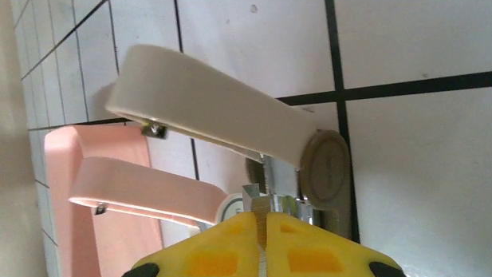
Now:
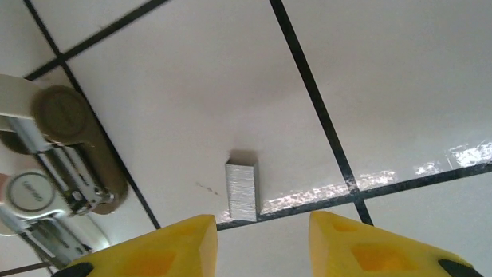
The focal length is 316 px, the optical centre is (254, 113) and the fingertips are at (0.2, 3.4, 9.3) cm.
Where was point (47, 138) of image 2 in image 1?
[301, 192]
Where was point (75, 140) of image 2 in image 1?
[326, 206]
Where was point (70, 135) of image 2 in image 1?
[324, 199]
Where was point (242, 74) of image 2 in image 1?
out of view
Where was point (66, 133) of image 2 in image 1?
[322, 197]
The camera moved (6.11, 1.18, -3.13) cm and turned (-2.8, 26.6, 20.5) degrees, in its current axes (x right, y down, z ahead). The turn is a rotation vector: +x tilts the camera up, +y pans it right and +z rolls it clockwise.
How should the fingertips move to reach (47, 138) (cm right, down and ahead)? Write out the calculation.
In image 1: (301, 192)
Lens distortion: small
With the camera's turn undone = (301, 192) rotated by (2.8, -26.6, -20.5) degrees = (177, 182)
Shift in x = 177 - 47 = 130 px
Pixels from centre = 177 - 254 = -77 px
Depth = (focal length * move right - pixels from centre * move ahead) / shift = (316 * 6.11 - (-77) * (-3.13)) / 130 = (1930.76 - 241.01) / 130 = 1689.75 / 130 = 13.0 cm
Right of the camera = (x - centre x) * depth / focal length = (47 - 254) * 13.0 / 316 = -8.5 cm
Down from the camera = (y - centre y) * depth / focal length = (138 - 113) * 13.0 / 316 = 1.0 cm
Offset = (right, down, depth) - fingertips = (-8.5, 1.0, 13.0) - (0.2, 3.4, 9.3) = (-8.7, -2.4, 3.7) cm
Between the fingers? no
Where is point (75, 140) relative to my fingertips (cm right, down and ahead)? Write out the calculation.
In image 1: (326, 206)
Lens distortion: small
With the camera's turn undone = (326, 206) rotated by (2.8, -26.6, -20.5) degrees = (205, 184)
Shift in x = 205 - 75 = 130 px
Pixels from centre = 205 - 254 = -49 px
Depth = (focal length * move right - pixels from centre * move ahead) / shift = (316 * 6.11 - (-49) * (-3.13)) / 130 = (1930.76 - 153.37) / 130 = 1777.39 / 130 = 13.7 cm
Right of the camera = (x - centre x) * depth / focal length = (75 - 254) * 13.7 / 316 = -7.8 cm
Down from the camera = (y - centre y) * depth / focal length = (140 - 113) * 13.7 / 316 = 1.2 cm
Offset = (right, down, depth) - fingertips = (-7.8, 1.2, 13.7) - (0.2, 3.4, 9.3) = (-8.0, -2.2, 4.4) cm
Between the fingers? no
